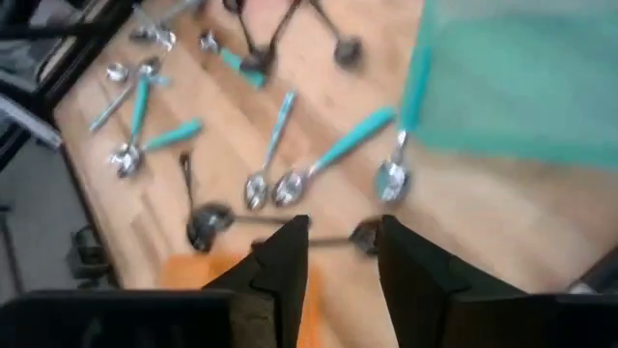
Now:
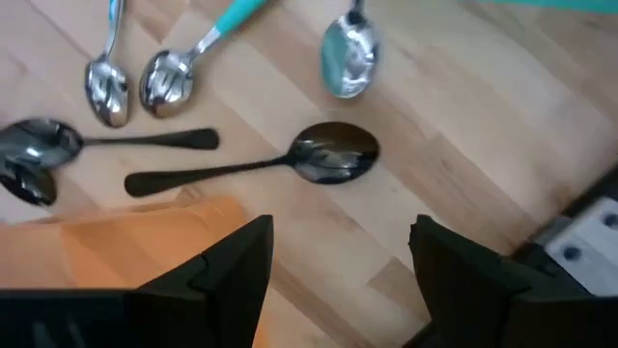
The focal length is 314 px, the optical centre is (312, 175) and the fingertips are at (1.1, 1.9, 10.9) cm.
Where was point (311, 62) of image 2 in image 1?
[371, 183]
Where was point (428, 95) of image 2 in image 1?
[444, 207]
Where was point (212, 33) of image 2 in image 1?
[317, 163]
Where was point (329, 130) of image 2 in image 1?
[377, 221]
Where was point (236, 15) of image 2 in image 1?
[332, 155]
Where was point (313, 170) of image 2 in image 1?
[365, 245]
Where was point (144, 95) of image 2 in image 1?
[274, 195]
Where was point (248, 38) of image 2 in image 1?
[339, 167]
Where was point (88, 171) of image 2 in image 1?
[233, 234]
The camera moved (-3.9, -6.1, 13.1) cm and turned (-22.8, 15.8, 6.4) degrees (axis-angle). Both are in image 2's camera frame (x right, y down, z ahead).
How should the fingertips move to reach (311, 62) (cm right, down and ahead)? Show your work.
Match in image 1: (371, 183)
Lens distortion: small
Corrected for the turn = (371, 183) rotated by (22.8, -15.8, -6.4) degrees = (277, 50)
Parallax in x = 277 - 311 = -34 px
Pixels from centre = 277 - 312 = -35 px
Depth = (focal length · move right - pixels from centre · move ahead) / parallax = (314 · (-3.9) - (-35) · 13.1) / (-34) = (-1224.6 - (-458.5)) / (-34) = -766.1 / (-34) = 22.5 cm
Right of the camera = (x - centre x) · depth / focal length = (311 - 312) · 22.5 / 314 = -0.1 cm
Down from the camera = (y - centre y) · depth / focal length = (62 - 175) · 22.5 / 314 = -8.1 cm
Offset = (right, down, depth) - fingertips = (-0.1, -8.1, 22.5) - (1.1, 1.9, 10.9) = (-1.2, -10.0, 11.6) cm
Would the fingertips close on that exact spot? no
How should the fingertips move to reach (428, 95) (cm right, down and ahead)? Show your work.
Match in image 1: (444, 207)
Lens distortion: small
Corrected for the turn = (444, 207) rotated by (22.8, -15.8, -6.4) degrees = (349, 71)
Parallax in x = 349 - 428 = -79 px
Pixels from centre = 349 - 312 = 37 px
Depth = (focal length · move right - pixels from centre · move ahead) / parallax = (314 · (-3.9) - 37 · 13.1) / (-79) = (-1224.6 - 484.7) / (-79) = -1709.3 / (-79) = 21.6 cm
Right of the camera = (x - centre x) · depth / focal length = (428 - 312) · 21.6 / 314 = 8.0 cm
Down from the camera = (y - centre y) · depth / focal length = (95 - 175) · 21.6 / 314 = -5.5 cm
Offset = (right, down, depth) - fingertips = (8.0, -5.5, 21.6) - (1.1, 1.9, 10.9) = (6.9, -7.4, 10.7) cm
Would the fingertips close on that exact spot? no
